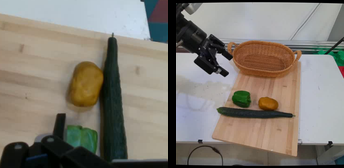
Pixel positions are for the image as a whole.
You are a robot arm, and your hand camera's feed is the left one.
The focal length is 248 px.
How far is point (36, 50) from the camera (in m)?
0.519
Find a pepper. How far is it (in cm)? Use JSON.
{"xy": [83, 137], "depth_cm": 37.7}
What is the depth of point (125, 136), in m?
0.418
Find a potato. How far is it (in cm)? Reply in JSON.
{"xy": [85, 84], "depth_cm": 43.7}
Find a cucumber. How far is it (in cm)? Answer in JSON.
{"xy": [113, 101], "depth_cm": 43.9}
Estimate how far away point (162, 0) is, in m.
0.979
